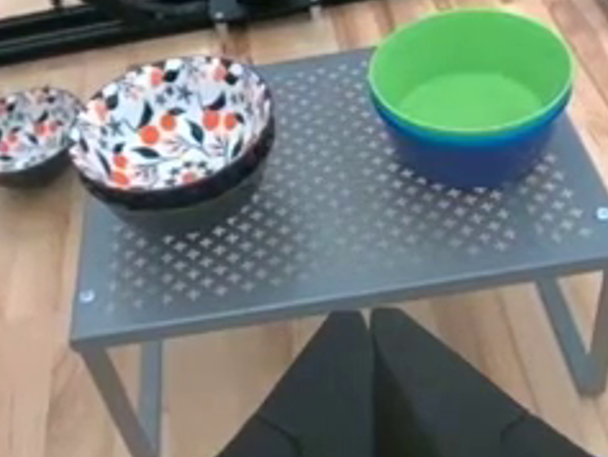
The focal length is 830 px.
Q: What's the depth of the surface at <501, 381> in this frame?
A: Close to 0.590 metres.
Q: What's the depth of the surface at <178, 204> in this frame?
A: Close to 0.450 metres.
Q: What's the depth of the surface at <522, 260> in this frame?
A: Close to 0.465 metres.
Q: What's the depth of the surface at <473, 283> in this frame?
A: Close to 0.466 metres.
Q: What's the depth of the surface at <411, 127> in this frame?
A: Close to 0.470 metres.
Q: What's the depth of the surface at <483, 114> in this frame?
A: Close to 0.498 metres.
